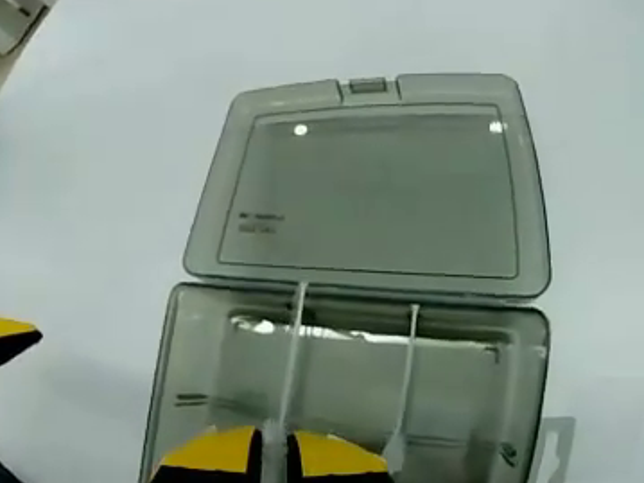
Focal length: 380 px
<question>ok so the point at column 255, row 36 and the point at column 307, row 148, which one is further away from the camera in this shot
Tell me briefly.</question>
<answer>That's the point at column 255, row 36.</answer>
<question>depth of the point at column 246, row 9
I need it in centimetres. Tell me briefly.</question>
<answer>The depth is 30 cm.</answer>
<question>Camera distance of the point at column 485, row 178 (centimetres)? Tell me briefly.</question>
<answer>Estimated at 16 cm.</answer>
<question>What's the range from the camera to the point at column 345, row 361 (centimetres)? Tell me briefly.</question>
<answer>It's roughly 18 cm from the lens.</answer>
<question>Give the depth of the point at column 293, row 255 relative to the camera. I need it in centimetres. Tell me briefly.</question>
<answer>Looks like 17 cm.</answer>
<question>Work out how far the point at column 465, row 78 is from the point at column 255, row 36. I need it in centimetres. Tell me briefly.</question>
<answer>It comes to 18 cm.</answer>
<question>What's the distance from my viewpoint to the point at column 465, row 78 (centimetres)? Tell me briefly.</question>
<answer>Estimated at 17 cm.</answer>
